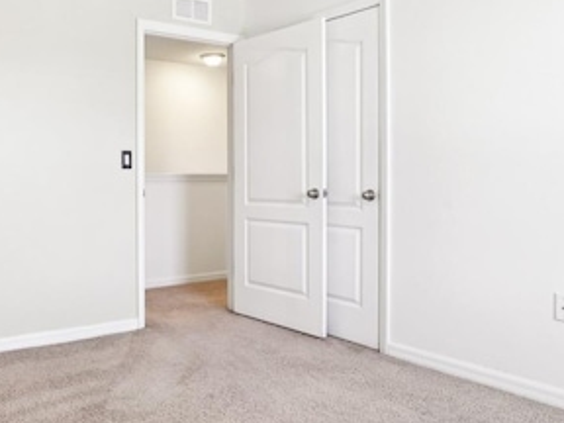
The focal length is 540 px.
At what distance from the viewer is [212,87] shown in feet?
19.0

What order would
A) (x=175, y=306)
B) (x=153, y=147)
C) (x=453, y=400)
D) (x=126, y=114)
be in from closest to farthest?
(x=453, y=400), (x=126, y=114), (x=175, y=306), (x=153, y=147)

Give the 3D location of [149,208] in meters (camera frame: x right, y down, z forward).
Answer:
(-1.28, -0.03, 5.05)

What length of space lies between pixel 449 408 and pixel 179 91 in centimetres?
395

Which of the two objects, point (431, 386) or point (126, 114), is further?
point (126, 114)

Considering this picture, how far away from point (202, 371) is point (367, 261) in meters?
1.19

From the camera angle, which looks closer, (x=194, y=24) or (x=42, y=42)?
(x=42, y=42)

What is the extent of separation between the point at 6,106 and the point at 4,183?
45 centimetres

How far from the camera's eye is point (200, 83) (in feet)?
18.6

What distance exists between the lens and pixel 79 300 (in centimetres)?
321

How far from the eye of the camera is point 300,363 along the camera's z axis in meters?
3.06

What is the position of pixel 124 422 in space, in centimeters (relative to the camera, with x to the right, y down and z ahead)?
(-65, 86, 215)

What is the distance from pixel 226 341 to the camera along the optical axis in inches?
133

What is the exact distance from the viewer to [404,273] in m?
3.24

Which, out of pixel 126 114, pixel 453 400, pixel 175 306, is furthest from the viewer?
pixel 175 306

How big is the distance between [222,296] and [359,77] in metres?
2.27

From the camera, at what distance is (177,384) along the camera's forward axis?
103 inches

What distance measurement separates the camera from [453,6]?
9.80ft

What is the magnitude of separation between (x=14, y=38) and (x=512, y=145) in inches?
104

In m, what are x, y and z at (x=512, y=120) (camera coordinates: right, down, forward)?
(1.00, -0.42, 2.82)

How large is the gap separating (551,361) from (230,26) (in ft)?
9.10

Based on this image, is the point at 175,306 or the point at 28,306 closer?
the point at 28,306

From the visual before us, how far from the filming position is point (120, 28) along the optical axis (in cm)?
334
